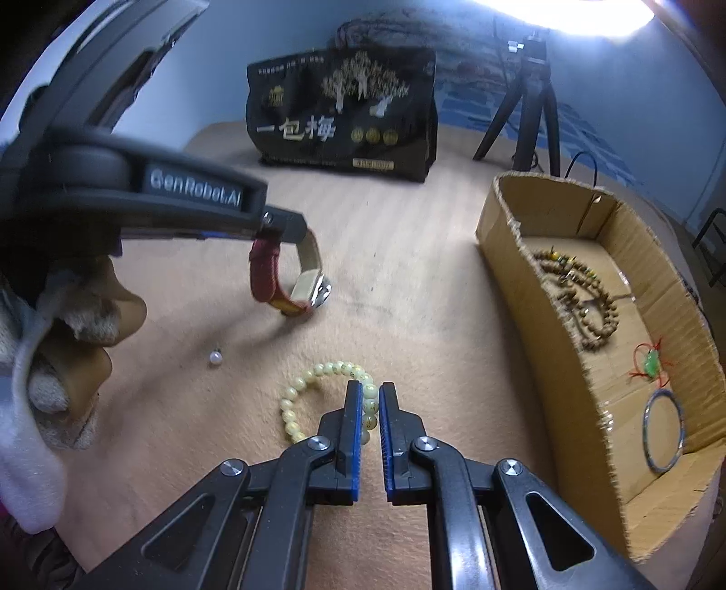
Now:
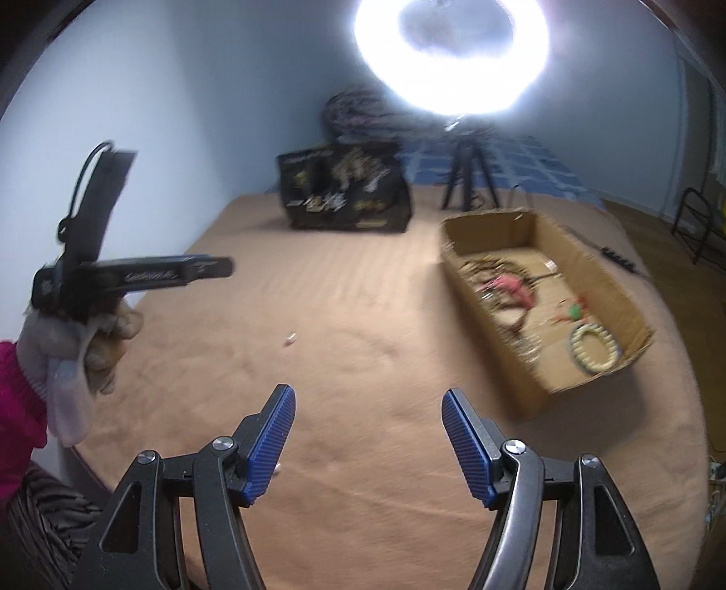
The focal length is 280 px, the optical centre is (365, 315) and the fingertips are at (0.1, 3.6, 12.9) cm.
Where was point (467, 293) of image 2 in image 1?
[539, 310]
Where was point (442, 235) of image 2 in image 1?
[497, 201]
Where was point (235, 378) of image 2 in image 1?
[130, 417]
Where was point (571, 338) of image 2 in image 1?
[645, 411]
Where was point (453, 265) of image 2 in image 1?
[523, 257]
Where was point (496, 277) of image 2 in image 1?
[569, 287]
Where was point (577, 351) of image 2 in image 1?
[649, 435]
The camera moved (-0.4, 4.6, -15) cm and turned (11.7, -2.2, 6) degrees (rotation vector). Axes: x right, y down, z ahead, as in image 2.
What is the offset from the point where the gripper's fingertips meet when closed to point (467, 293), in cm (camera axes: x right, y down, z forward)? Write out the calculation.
Same point in image 1: (539, 310)
Lens distortion: too large to triangulate
Estimated depth ~ 28.2 cm
Right of the camera ~ 10.8 cm
Down from the camera ~ -2.3 cm
Offset = (right, down, depth) - fingertips = (10.8, -2.3, 28.2) - (0.1, 3.6, 12.9) = (10.7, -5.9, 15.3) cm
Would the fingertips close on that exact spot? no
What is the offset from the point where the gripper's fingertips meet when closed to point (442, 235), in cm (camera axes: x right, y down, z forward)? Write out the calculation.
Same point in image 1: (497, 201)
Lens distortion: too large to triangulate
Estimated depth ~ 31.3 cm
Right of the camera ~ 9.1 cm
Down from the camera ~ -9.5 cm
Offset = (right, down, depth) - fingertips = (9.1, -9.5, 31.3) - (0.1, 3.6, 12.9) = (9.0, -13.1, 18.4) cm
Would the fingertips close on that exact spot? no
